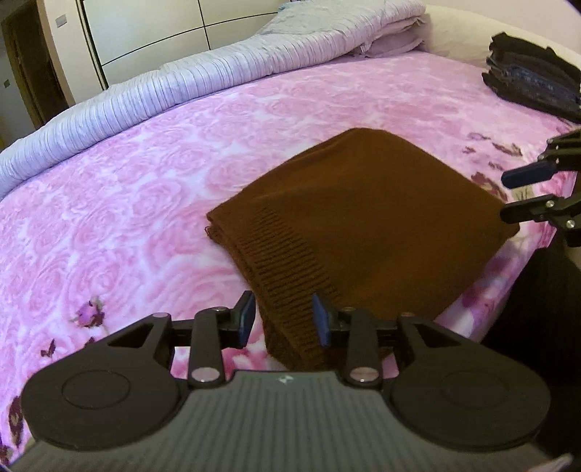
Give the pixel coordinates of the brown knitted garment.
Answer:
(370, 222)

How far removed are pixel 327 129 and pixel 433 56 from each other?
98.2 cm

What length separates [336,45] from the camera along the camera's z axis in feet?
2.58

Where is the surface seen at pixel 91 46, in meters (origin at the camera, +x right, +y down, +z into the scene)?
(-1.272, -1.196, 1.084)

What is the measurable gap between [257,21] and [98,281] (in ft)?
6.57

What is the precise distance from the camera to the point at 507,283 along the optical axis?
7.23 inches

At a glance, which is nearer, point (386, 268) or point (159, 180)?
point (386, 268)

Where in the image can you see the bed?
(145, 203)

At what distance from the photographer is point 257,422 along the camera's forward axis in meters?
0.04

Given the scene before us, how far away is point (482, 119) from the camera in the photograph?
417mm

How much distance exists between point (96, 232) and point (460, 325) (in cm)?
45.7

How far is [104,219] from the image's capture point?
0.35 meters

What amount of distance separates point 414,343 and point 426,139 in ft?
1.28

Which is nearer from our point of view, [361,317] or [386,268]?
[361,317]

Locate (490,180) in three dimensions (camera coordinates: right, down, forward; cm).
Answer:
(27.1, -6.6, 27.7)

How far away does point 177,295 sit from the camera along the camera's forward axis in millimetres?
224

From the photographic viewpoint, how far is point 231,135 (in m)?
0.48

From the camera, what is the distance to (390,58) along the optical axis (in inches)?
33.25

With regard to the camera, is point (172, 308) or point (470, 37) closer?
point (172, 308)
